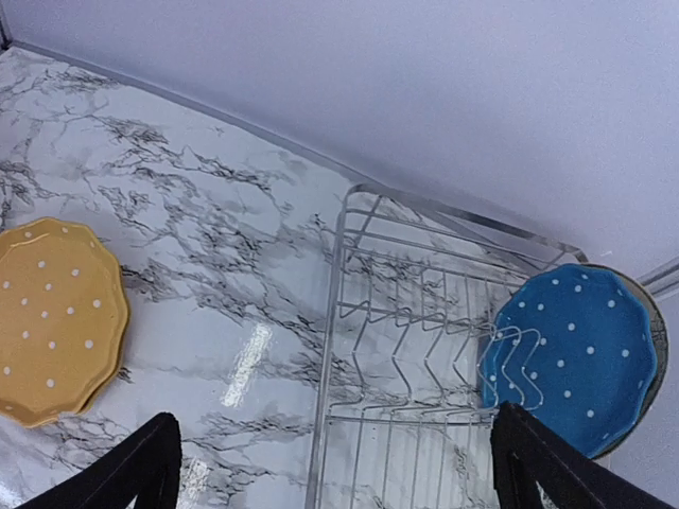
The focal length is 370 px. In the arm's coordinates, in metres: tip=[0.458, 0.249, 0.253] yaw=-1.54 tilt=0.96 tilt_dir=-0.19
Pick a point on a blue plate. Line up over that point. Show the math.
Blue plate: at (590, 361)
Spot straight below the gripper: (253, 428)
Offset right in the image ≈ 0.288 m
Offset up in the image ≈ 0.036 m
Image right, in the arm's axes = (cos(yaw), sin(yaw)) = (cos(-1.54), sin(-1.54)) = (0.031, -1.000)
Image up, in the arm's axes = (-sin(yaw), cos(yaw)) = (1.000, 0.031)
Move = offset right · image right + offset up · image up = 0.288 · (0.031, -1.000) + 0.036 · (1.000, 0.031) = (0.045, -0.287) m
Goal = tip + move = (0.458, 0.249) + (0.045, -0.287) = (0.503, -0.038) m
Length of the move = √(0.045² + (-0.287)²) = 0.291 m
Lined up before moving (within 0.02 m)? 0.291 ≥ 0.02, so no
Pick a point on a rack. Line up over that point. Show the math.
Rack: at (425, 270)
Spot straight below the gripper: (253, 428)
Offset right in the image ≈ 0.190 m
Offset up in the image ≈ 0.177 m
Image right, in the arm's axes = (cos(yaw), sin(yaw)) = (cos(-1.54), sin(-1.54)) = (0.031, -1.000)
Image up, in the arm's axes = (-sin(yaw), cos(yaw)) = (1.000, 0.031)
Move = offset right · image right + offset up · image up = 0.190 · (0.031, -1.000) + 0.177 · (1.000, 0.031) = (0.183, -0.185) m
Goal = tip + move = (0.458, 0.249) + (0.183, -0.185) = (0.641, 0.064) m
Length of the move = √(0.183² + (-0.185)²) = 0.260 m
Lined up before moving (within 0.02 m)? 0.260 ≥ 0.02, so no
